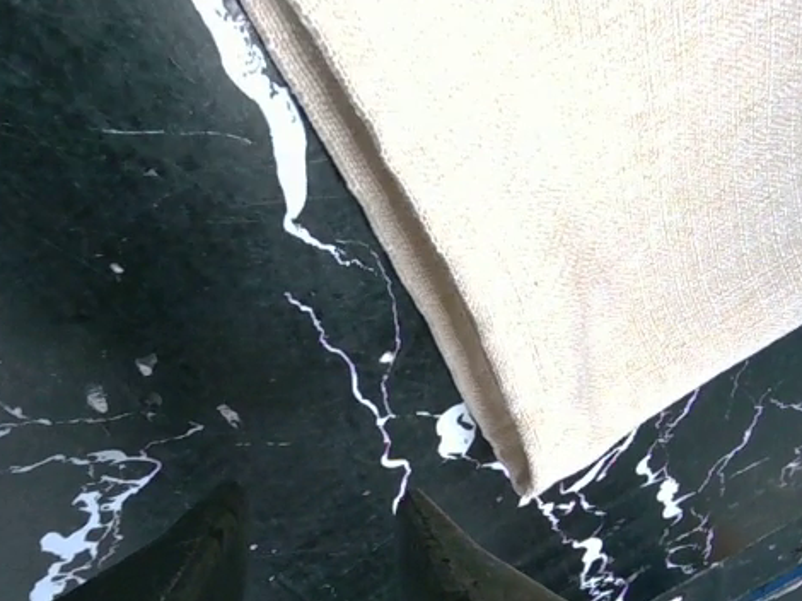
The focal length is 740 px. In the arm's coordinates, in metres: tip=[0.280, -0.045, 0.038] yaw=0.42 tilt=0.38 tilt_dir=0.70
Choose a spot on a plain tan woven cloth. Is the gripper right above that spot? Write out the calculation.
Plain tan woven cloth: at (647, 164)
Spot straight below the gripper: (279, 414)
Offset right in the picture ≈ 0.077 m
Offset up in the picture ≈ 0.049 m
Picture right, in the arm's axes = (cos(yaw), sin(yaw)) = (cos(0.42), sin(0.42)) = (0.913, 0.408)
Picture up, in the arm's axes = (-sin(yaw), cos(yaw)) = (-0.408, 0.913)
Move = offset right × picture right + offset up × picture up = 0.077 × (0.913, 0.408) + 0.049 × (-0.408, 0.913) = (0.050, 0.076) m
New position = tip + move = (0.280, -0.045) + (0.050, 0.076) = (0.330, 0.031) m
Length of the move = √(0.050² + 0.076²) = 0.091 m
Lined up (within 0.02 m)? 0.091 ≥ 0.02, so no
